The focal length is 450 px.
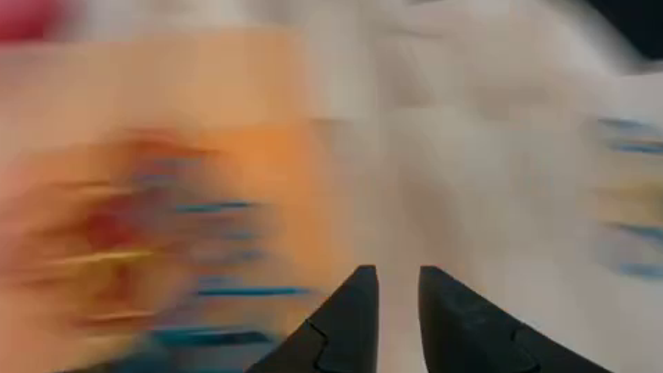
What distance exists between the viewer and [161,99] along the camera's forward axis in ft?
0.994

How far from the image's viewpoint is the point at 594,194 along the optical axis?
0.271 metres

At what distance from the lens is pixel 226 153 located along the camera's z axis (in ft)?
0.920

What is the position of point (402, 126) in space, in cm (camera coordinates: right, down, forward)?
(4.8, -3.9, 29.8)

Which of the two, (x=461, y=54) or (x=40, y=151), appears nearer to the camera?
(x=40, y=151)

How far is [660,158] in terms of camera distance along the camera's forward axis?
0.946 feet

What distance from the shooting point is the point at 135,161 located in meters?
0.272

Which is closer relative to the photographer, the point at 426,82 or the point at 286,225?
the point at 286,225

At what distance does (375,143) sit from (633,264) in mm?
168

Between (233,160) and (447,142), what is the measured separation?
13.6 cm

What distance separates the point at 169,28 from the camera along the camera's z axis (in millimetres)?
346

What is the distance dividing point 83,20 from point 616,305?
0.405 meters

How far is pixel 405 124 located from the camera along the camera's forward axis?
299 mm

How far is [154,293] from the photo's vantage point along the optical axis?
22.9 centimetres

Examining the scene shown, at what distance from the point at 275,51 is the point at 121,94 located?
10.8 cm

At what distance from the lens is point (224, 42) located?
13.32 inches

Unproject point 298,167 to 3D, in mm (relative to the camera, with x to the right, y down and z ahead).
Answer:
(-19, -12, 277)

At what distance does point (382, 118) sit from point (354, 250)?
0.324 ft

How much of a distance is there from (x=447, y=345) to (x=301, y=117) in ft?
0.776

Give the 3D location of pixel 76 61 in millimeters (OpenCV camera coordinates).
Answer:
(-174, -85, 320)

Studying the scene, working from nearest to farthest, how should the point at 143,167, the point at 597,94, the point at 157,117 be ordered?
the point at 143,167, the point at 157,117, the point at 597,94

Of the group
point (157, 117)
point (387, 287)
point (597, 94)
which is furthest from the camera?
point (597, 94)

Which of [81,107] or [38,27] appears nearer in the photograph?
[81,107]
